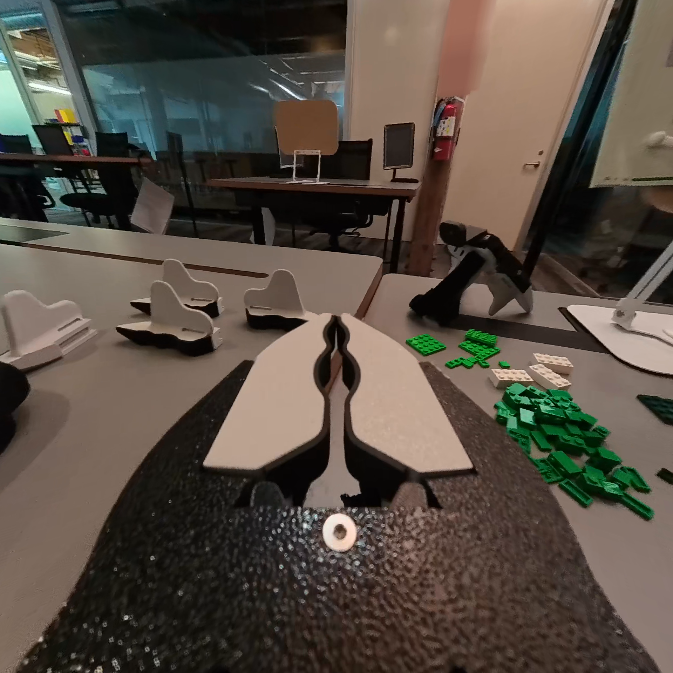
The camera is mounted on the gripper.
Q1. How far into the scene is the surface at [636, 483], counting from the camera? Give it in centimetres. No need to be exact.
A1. 18 centimetres

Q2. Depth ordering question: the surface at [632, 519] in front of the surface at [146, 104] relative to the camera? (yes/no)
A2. yes

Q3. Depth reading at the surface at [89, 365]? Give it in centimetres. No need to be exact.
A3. 23 centimetres

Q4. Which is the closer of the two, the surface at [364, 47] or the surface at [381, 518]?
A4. the surface at [381, 518]

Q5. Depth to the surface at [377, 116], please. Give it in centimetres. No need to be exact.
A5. 312 centimetres

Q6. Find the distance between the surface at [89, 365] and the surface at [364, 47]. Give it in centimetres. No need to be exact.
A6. 400 centimetres

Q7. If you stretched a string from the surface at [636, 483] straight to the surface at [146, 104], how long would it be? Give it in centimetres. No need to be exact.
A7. 557 centimetres

